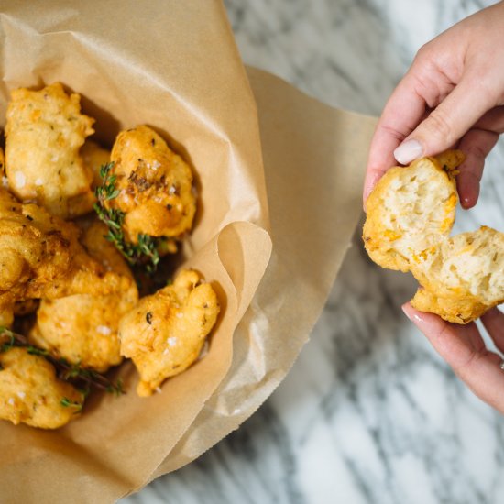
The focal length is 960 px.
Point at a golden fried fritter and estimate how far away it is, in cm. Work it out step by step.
Pixel: (88, 313)
Opposite edges: (70, 361), (104, 225)
Span in pixels = sqrt((104 - 70)**2 + (361 - 225)**2) = 140 px
Actual span ~ 7.1 cm
Depth = focal length * actual span / span in pixels = 960 * 7.1 / 140 = 48.7 cm
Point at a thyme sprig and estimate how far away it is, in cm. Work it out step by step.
Pixel: (116, 225)
Opposite edges: (100, 168), (149, 272)
Span in pixels = sqrt((149 - 100)**2 + (272 - 168)**2) = 115 px
Actual span ~ 5.9 cm
Depth = focal length * actual span / span in pixels = 960 * 5.9 / 115 = 49.3 cm
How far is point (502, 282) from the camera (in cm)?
44.0
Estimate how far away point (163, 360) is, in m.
0.473
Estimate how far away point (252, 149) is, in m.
0.468
